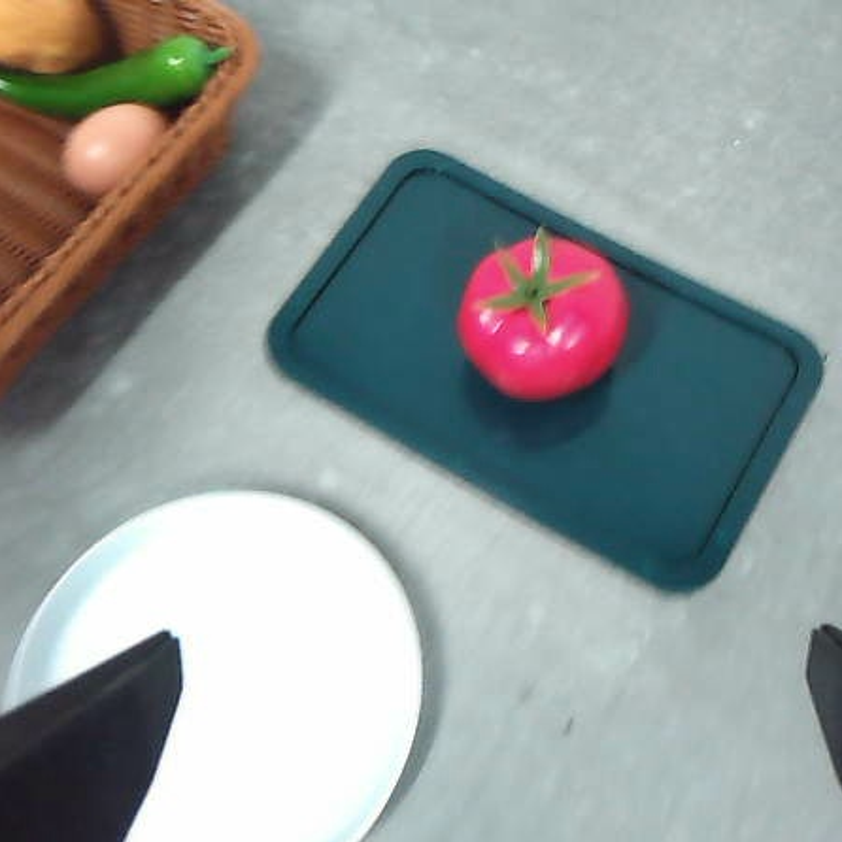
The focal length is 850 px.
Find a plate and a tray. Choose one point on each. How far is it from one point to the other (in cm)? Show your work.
Plate: at (236, 701), depth: about 39.7 cm
Tray: at (707, 474), depth: about 42.9 cm
Difference in the image plane: about 25.0 cm
Depth difference = 42.9 - 39.7 = 3.2 cm
Distance = sqrt(difference in the image plane^2 + depth difference^2) = sqrt(25.0^2 + 3.2^2) = 25.2 cm
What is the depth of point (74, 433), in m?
0.442
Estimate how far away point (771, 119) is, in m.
0.502
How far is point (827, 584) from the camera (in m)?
0.415
